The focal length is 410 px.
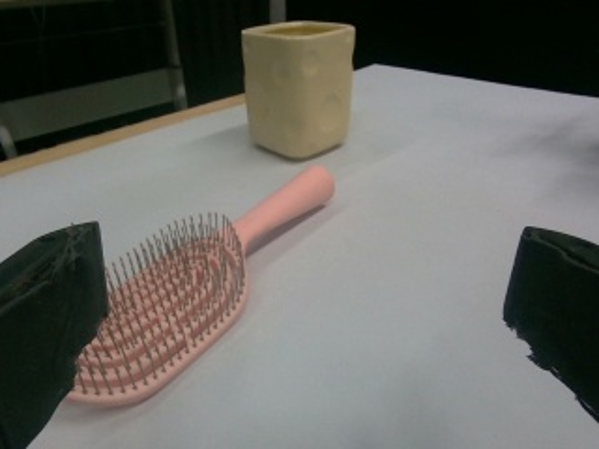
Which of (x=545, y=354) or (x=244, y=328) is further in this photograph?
(x=244, y=328)

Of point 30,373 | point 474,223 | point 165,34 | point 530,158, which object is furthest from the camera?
point 165,34

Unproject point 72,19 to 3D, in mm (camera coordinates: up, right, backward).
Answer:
(786, -872, -1482)

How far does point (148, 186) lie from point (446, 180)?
25.7 centimetres

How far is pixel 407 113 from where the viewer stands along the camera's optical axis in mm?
501

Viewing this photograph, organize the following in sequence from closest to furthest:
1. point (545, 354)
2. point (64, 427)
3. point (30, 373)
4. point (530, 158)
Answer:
point (30, 373), point (545, 354), point (64, 427), point (530, 158)

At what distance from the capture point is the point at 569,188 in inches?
13.53

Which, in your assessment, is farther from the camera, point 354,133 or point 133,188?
point 354,133

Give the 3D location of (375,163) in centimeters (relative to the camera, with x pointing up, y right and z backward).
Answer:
(5.7, 6.9, -38.4)

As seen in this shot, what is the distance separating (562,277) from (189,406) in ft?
0.503

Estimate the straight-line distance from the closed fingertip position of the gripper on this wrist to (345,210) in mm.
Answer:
204

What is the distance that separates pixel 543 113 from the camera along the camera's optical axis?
496mm

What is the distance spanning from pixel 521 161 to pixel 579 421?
10.42 inches

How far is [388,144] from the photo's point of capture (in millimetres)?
421

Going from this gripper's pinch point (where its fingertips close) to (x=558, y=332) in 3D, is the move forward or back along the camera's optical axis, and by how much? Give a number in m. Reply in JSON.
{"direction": "back", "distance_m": 0.035}

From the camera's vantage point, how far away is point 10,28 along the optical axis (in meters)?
1.347

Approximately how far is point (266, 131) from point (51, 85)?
1.526 metres

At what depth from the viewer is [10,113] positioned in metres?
1.417

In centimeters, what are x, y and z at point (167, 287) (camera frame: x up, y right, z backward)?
(-3.4, -7.3, -21.8)

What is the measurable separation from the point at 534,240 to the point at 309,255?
0.619ft

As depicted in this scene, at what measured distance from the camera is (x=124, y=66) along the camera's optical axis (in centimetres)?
168.3

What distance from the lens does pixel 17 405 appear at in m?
0.058

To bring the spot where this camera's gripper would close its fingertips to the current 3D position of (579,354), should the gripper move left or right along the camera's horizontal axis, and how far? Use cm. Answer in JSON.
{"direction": "right", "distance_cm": 4.9}

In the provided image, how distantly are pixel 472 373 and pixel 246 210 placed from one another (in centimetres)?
18.9

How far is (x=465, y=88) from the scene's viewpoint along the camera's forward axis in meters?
0.586

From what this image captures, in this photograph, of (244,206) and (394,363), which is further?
(244,206)

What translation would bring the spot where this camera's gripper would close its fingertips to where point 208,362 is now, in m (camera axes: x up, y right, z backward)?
(-0.059, -0.045, -0.080)
